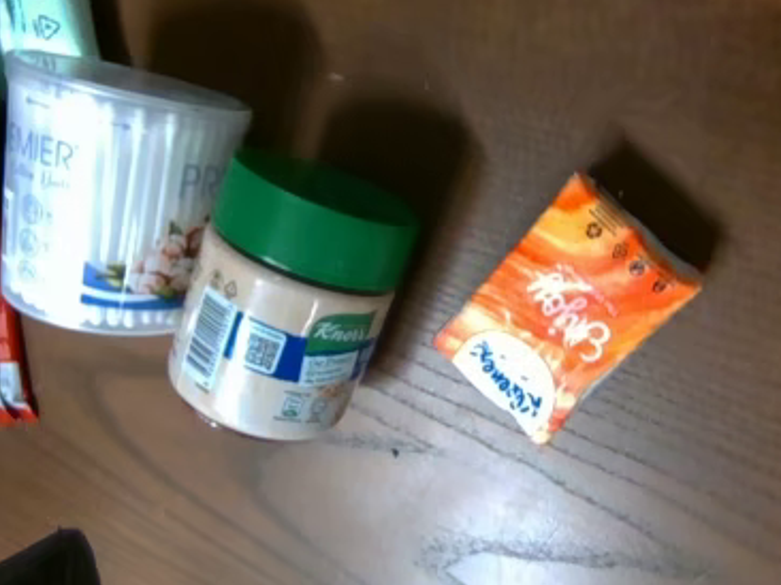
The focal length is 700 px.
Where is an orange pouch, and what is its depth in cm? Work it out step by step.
Pixel: (587, 285)
Endpoints: (488, 396), (641, 228)
Span in the image = √((641 − 488)² + (396 − 228)²) = 227 px
True span ≈ 7.0 cm
Distance from the camera = focal length × true span ÷ span in the image = 700 × 7.0 ÷ 227 = 21.6 cm
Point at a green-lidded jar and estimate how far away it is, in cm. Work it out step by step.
Pixel: (306, 244)
Endpoints: (198, 267), (378, 334)
Span in the image = √((378 − 198)² + (334 − 267)²) = 192 px
True span ≈ 6.1 cm
Distance from the camera = focal length × true span ÷ span in the image = 700 × 6.1 ÷ 192 = 22.2 cm
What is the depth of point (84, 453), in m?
0.34
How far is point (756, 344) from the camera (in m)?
0.22
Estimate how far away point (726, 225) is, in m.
0.22
